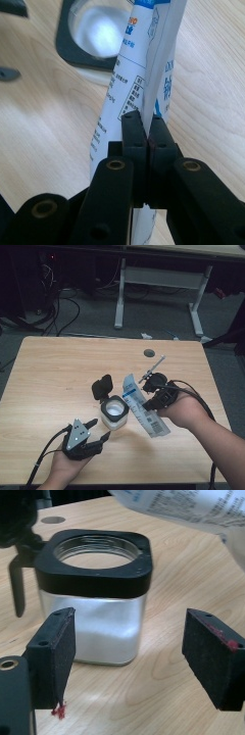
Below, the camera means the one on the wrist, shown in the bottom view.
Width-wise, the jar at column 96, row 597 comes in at 66 millimetres.
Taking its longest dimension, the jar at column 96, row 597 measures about 103 millimetres.
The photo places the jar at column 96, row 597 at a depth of 131 millimetres.
